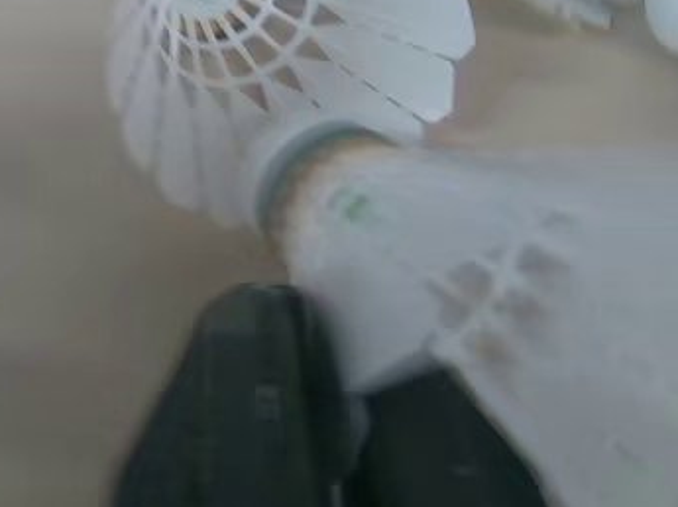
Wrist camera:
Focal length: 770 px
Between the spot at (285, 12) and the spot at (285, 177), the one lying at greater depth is the spot at (285, 12).
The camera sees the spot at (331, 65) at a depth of 14 cm.
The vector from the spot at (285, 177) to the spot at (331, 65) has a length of 3 cm.
